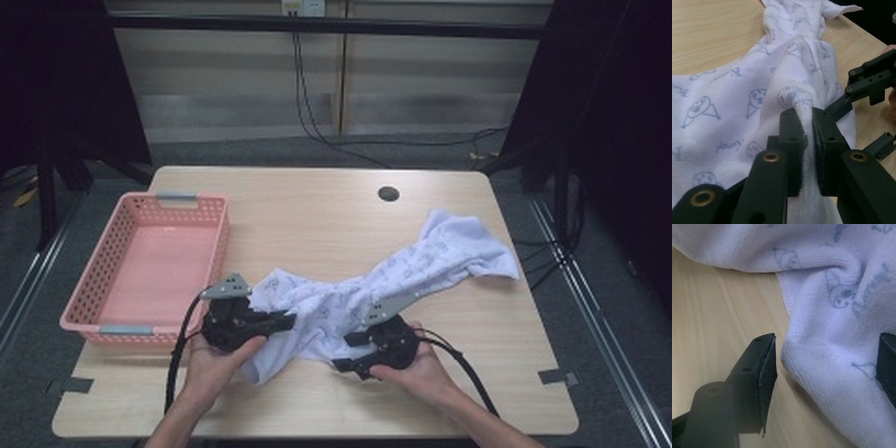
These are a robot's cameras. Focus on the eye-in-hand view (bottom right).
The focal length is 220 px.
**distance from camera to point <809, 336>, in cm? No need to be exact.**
11

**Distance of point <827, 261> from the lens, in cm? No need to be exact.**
14

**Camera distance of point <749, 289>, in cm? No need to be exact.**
17

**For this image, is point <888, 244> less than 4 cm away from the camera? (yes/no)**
No.

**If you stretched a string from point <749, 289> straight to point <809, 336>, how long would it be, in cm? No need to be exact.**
8

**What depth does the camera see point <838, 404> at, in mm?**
87

